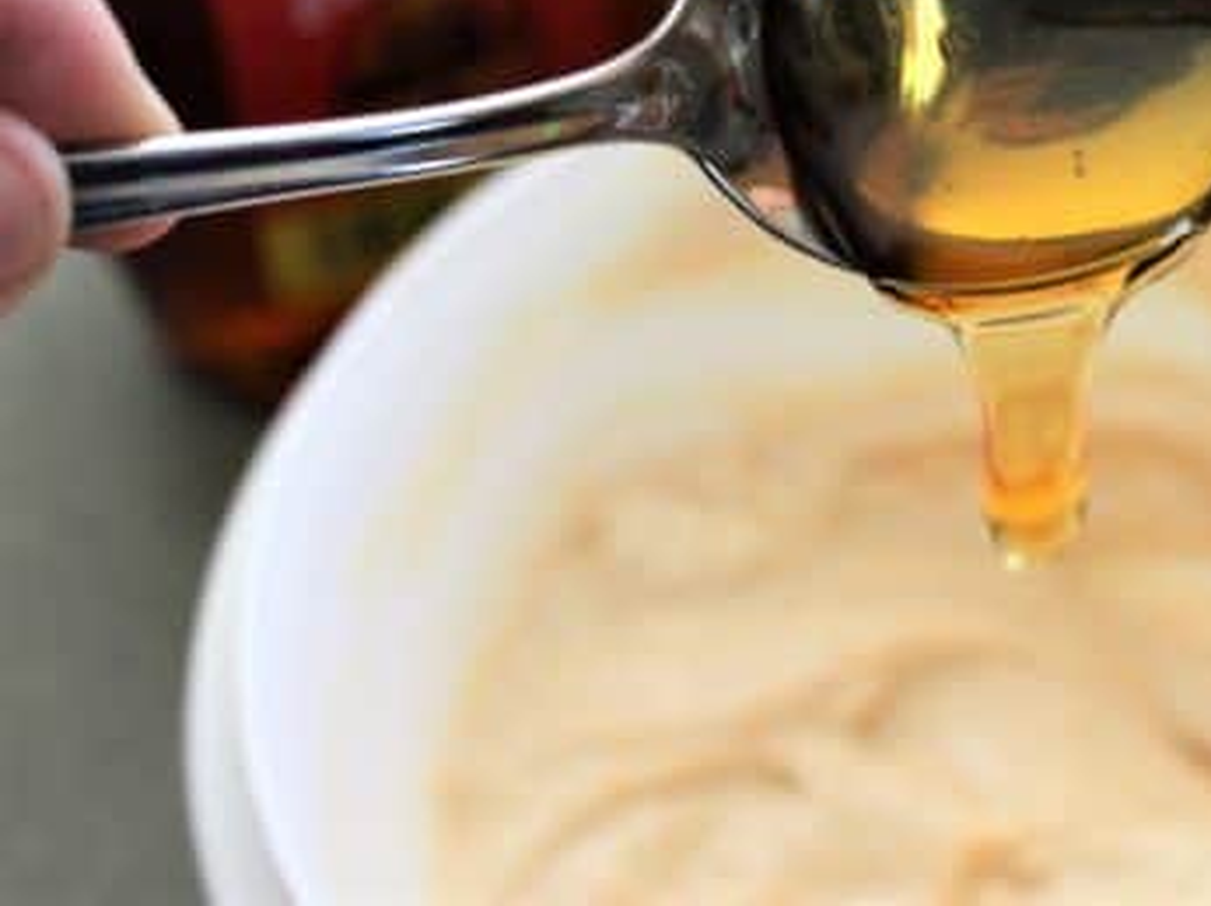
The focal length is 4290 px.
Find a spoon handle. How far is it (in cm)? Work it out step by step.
Location: (344, 152)
Edge pixels: (78, 194), (631, 103)
Apparent size = sqrt((631 - 78)^2 + (194 - 103)^2) = 560 px
Physical size: about 5.0 cm
Distance from the camera = focal length * physical size / apparent size = 4290 * 5.0 / 560 = 38.3 cm
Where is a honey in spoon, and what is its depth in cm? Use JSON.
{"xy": [1044, 99], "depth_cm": 42.1}
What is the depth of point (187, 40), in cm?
50.2
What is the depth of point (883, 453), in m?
0.549
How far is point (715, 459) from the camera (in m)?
0.543
